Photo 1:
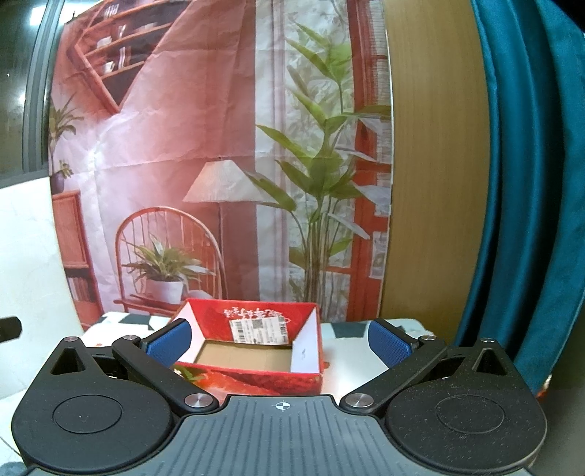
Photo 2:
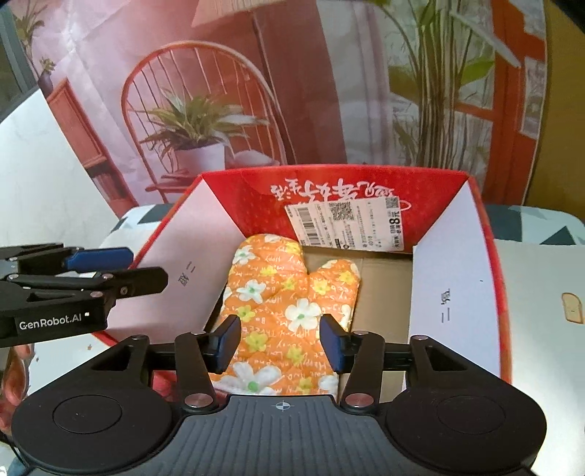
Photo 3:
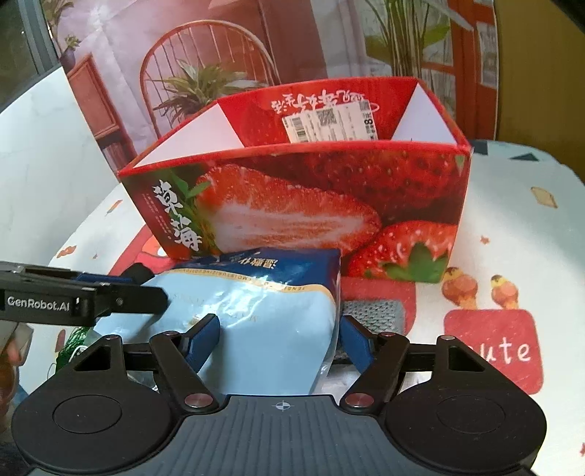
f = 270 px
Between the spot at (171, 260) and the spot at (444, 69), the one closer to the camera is the spot at (171, 260).
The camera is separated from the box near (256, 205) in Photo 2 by 342 millimeters.
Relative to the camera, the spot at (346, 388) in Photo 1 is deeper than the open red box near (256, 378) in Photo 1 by 116 millimeters.
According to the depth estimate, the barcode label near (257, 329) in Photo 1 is 649 millimeters from the camera.
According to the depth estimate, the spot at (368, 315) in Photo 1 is 894 millimeters from the camera.
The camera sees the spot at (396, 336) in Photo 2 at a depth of 266 millimeters.
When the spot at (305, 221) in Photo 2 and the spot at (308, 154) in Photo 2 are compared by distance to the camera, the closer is the spot at (305, 221) in Photo 2.
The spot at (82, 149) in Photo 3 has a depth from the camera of 905 millimeters.
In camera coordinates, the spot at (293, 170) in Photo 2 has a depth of 286 millimeters.
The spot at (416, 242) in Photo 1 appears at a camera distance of 723 millimeters.
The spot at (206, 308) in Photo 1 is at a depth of 646 millimeters.
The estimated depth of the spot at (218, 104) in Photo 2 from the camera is 495 millimeters.
